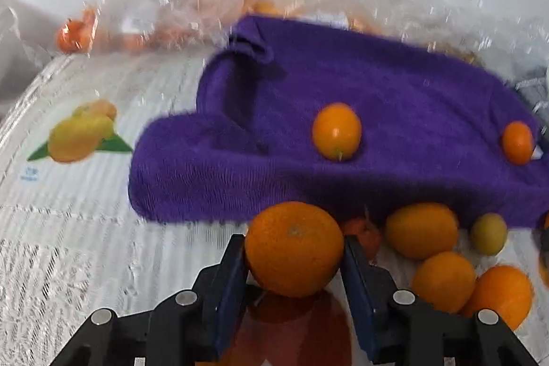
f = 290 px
Assuming the bigger orange at x=294, y=242 stays put, should the purple terry towel at x=433, y=115 be carried down or up in the picture to reach it?
A) down
B) up

A

Seen from the wrist camera, is moving the purple terry towel at x=433, y=115 toward the smaller orange at x=336, y=130 a move to the right or to the left?
A) left
B) right

A

To get to the purple terry towel at x=433, y=115 in this view, which way must the bigger orange at x=294, y=242 slide, left or right?
A) right
B) left

A

Tell me whether the purple terry towel at x=433, y=115 has to head closer to the camera or farther from the camera to reach the bigger orange at x=294, y=242.
A) farther
B) closer

B

